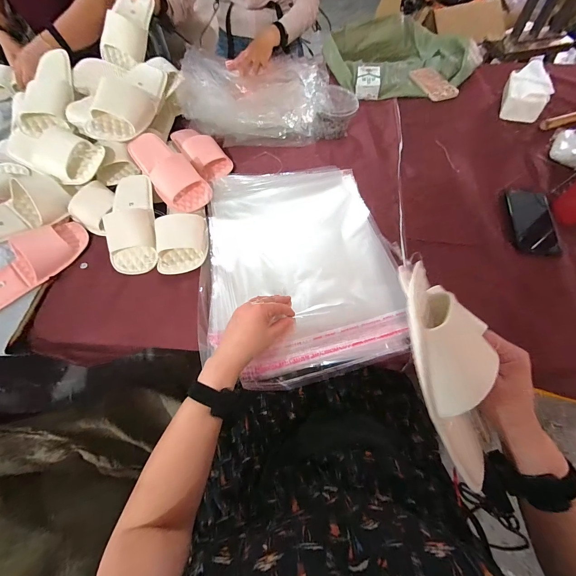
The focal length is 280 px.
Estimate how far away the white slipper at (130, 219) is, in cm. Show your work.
Opposite edges: (126, 177), (134, 275)
Actual span across the view ≈ 20.6 cm
Span in the image = √((134 - 126)² + (275 - 177)²) = 98 px
Distance = focal length × actual span / span in the image = 280 × 20.6 / 98 = 58.9 cm
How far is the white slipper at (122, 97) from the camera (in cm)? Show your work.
Opposite edges: (91, 103), (163, 103)
Actual span across the view ≈ 17.2 cm
Span in the image = 163 - 91 = 72 px
Distance = focal length × actual span / span in the image = 280 × 17.2 / 72 = 66.9 cm
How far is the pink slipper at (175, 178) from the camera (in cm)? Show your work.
Opposite edges: (137, 137), (200, 209)
Actual span across the view ≈ 21.1 cm
Span in the image = √((200 - 137)² + (209 - 137)²) = 96 px
Distance = focal length × actual span / span in the image = 280 × 21.1 / 96 = 61.5 cm
